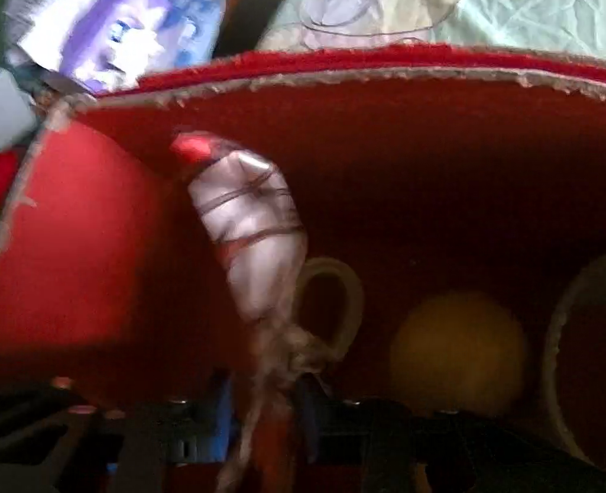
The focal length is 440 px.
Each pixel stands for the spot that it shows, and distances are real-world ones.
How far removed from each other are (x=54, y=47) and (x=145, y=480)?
0.52m

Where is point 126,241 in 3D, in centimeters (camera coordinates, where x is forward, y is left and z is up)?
(22.5, 9.5, 0.4)

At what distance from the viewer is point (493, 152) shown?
12.2cm

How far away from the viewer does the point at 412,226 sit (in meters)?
0.20

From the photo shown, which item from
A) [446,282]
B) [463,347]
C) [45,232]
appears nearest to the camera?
[463,347]

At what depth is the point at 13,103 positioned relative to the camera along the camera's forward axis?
0.39m

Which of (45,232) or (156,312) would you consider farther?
(156,312)

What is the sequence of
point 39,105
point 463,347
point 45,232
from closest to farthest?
point 463,347, point 45,232, point 39,105

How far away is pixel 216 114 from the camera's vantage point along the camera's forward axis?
152mm

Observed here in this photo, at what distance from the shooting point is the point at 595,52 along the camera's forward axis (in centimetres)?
22.1

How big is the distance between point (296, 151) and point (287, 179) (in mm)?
29

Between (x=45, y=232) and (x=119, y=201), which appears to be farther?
(x=119, y=201)

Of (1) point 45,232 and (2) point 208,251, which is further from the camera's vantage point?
(2) point 208,251

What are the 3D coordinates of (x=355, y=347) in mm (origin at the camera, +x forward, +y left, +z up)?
(213, -26, -49)

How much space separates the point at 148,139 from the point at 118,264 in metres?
0.07

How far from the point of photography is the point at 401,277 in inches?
8.58

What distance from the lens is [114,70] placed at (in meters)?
0.43

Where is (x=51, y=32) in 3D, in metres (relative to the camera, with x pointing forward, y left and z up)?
(0.415, 0.288, 0.258)

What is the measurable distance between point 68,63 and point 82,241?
1.059 ft

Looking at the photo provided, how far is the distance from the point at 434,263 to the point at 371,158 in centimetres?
8.3

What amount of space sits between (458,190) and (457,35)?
178mm

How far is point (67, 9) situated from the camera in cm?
42.6

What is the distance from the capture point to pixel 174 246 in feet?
0.84
